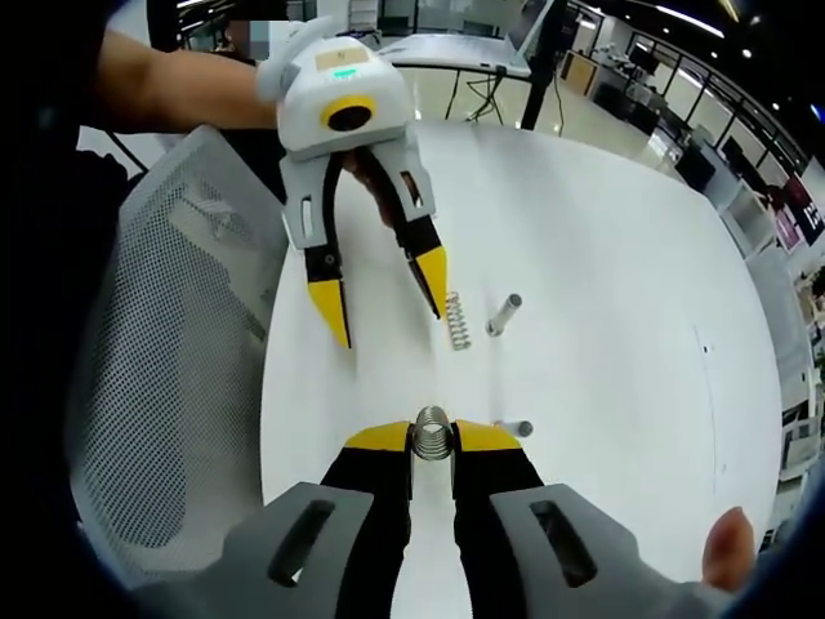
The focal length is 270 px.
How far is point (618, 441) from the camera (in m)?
0.197
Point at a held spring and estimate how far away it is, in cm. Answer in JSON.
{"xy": [435, 435], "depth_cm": 11.3}
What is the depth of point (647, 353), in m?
0.242
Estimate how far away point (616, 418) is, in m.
0.209
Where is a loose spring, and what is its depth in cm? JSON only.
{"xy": [456, 319], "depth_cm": 25.0}
